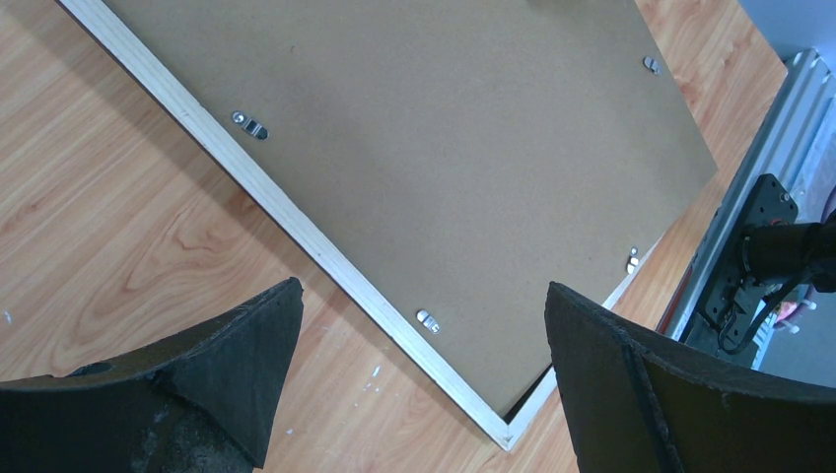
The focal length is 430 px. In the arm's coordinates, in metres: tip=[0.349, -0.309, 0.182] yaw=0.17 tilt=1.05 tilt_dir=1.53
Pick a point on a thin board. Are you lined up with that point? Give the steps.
Thin board: pixel (483, 148)
Spot straight below the gripper: (353, 290)
Offset right in the picture ≈ 0.098 m
Offset up in the picture ≈ 0.108 m
Picture right, in the arm's axes = (cos(yaw), sin(yaw)) = (cos(0.17), sin(0.17)) = (0.986, 0.169)
Picture up, in the arm's axes = (-sin(yaw), cos(yaw)) = (-0.169, 0.986)
Move = offset right × picture right + offset up × picture up = 0.098 × (0.986, 0.169) + 0.108 × (-0.169, 0.986) = (0.078, 0.123) m
Target = tip + move = (0.349, -0.309) + (0.078, 0.123) = (0.427, -0.186) m
Distance to move = √(0.078² + 0.123²) = 0.146 m
Lined up (within 0.02 m)? 0.146 ≥ 0.02, so no
